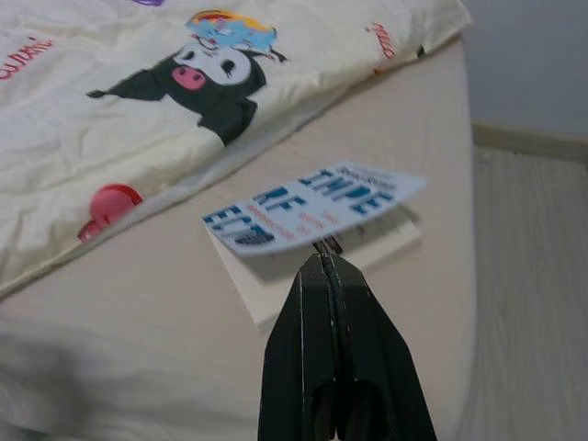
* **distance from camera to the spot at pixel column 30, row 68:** 459 mm.
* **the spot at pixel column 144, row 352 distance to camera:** 335 mm.
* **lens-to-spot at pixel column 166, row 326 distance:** 347 mm.
